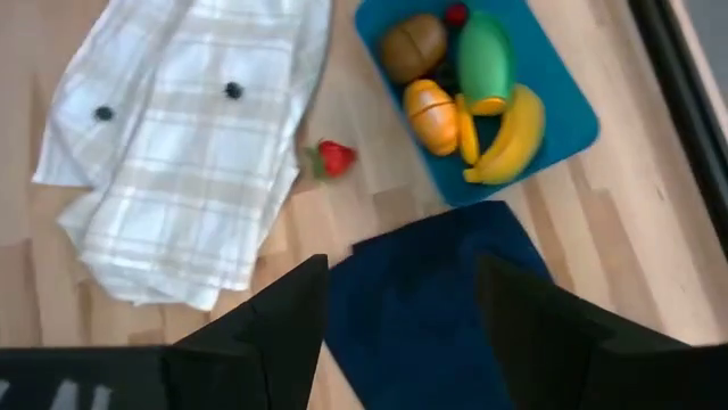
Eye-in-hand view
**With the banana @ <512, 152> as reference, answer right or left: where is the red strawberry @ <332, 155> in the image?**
left

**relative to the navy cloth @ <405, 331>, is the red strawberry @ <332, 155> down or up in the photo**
up

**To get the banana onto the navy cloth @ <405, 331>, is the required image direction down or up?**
down

